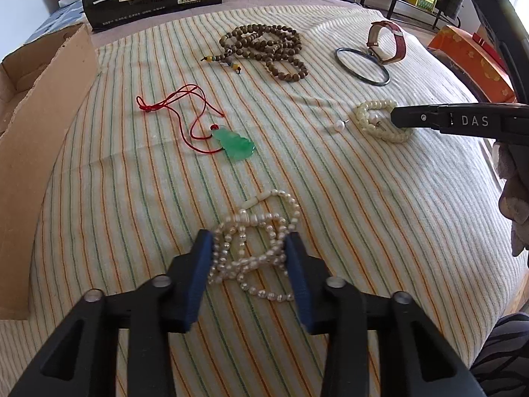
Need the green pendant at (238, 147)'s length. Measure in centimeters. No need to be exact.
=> 3 cm.
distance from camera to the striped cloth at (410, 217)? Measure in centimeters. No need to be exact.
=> 13 cm.
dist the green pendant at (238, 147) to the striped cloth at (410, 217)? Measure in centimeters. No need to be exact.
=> 13 cm.
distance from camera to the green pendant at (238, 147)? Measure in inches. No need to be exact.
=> 6 in.
